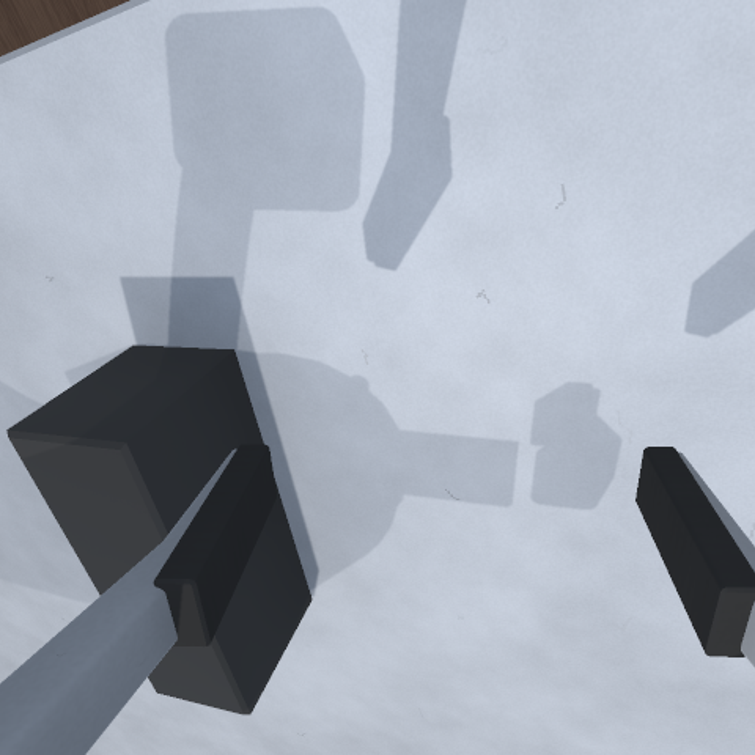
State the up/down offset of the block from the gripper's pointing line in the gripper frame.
down 19 mm

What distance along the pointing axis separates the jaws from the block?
22 mm

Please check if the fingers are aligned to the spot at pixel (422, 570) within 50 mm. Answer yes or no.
no

